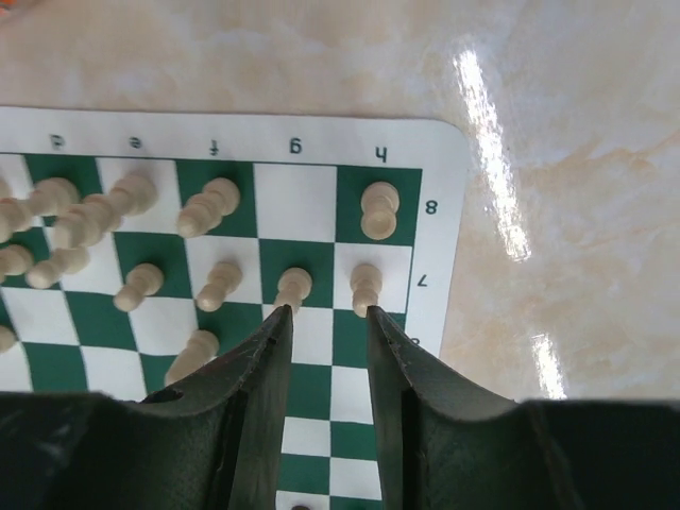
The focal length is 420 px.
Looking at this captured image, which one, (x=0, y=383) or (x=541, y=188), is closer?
(x=541, y=188)

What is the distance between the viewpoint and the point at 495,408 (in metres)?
0.065

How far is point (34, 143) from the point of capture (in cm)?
19.0

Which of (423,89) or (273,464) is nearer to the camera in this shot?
(273,464)

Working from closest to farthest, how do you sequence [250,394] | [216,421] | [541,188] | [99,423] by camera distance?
[99,423] < [216,421] < [250,394] < [541,188]

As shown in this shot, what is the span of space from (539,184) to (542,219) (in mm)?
17

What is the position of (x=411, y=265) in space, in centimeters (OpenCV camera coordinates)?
(3.4, 0.3, 20.0)

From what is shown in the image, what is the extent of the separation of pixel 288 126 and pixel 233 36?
0.040m

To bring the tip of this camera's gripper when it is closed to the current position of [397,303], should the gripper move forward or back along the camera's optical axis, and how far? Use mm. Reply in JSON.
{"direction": "forward", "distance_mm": 60}

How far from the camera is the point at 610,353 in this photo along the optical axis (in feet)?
0.697

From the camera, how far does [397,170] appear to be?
181 millimetres

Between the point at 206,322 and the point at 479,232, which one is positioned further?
the point at 206,322

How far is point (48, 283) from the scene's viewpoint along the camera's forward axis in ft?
0.630

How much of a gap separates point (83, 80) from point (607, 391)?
299 mm

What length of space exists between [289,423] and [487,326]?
130mm

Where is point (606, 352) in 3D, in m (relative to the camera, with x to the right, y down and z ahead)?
(0.137, 0.048, 0.212)

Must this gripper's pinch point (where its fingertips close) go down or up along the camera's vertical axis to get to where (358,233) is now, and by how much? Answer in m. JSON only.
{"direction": "up", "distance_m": 0.032}

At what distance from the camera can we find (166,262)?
0.693 ft

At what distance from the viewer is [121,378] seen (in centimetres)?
24.7

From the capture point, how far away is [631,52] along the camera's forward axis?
0.155 metres

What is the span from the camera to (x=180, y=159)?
18.8 cm

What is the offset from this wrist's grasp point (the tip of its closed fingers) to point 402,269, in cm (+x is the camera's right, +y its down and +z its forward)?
(3.4, -1.5, 5.2)

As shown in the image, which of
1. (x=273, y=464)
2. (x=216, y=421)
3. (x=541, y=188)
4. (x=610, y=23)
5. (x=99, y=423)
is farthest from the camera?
(x=541, y=188)

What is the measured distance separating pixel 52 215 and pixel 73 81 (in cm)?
6.8

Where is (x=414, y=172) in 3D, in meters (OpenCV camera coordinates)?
(0.033, -0.037, 0.181)

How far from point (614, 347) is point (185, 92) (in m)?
0.239

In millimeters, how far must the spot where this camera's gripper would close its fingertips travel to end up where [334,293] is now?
61
